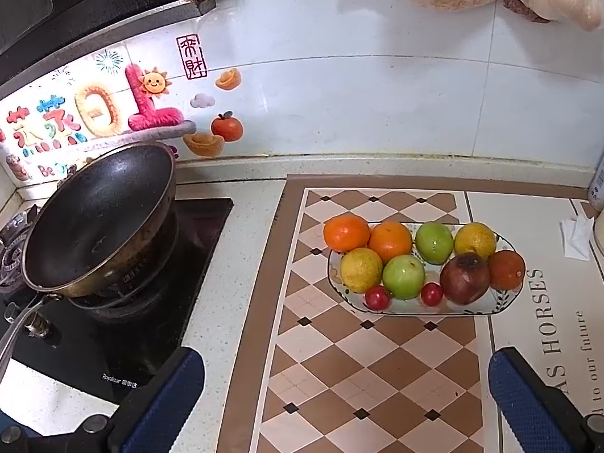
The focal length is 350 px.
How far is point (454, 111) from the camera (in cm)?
53.2
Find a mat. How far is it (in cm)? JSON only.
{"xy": [375, 401], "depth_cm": 38.4}
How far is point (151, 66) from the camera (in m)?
0.482
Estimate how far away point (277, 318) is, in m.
0.465
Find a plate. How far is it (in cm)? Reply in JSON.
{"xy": [511, 297], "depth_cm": 43.1}
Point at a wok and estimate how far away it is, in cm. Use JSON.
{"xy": [100, 223], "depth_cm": 51.7}
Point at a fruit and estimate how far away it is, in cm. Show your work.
Pixel: (404, 276)
Endpoints: (390, 259), (419, 294)
Apparent size = sqrt((419 - 390)^2 + (294 - 259)^2) = 45 px
Physical size: about 5.7 cm
Distance = focal length * physical size / apparent size = 350 * 5.7 / 45 = 44.3 cm
